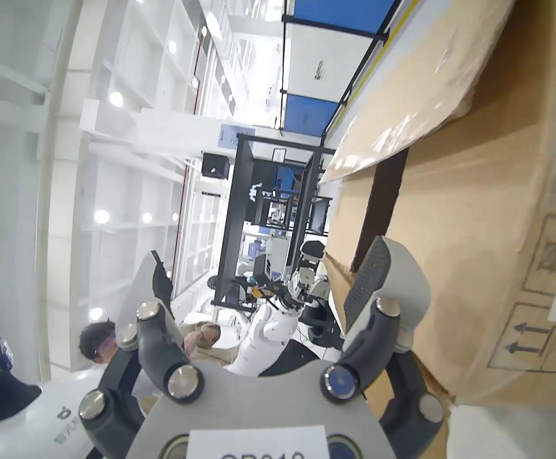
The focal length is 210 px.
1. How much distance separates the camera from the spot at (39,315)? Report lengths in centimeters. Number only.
301
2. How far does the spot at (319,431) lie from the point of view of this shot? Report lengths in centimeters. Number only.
5
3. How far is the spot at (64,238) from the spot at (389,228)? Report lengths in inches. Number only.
169
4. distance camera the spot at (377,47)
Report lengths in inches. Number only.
87
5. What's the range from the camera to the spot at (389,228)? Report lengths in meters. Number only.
0.18
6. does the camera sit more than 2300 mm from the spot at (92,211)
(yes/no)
Yes
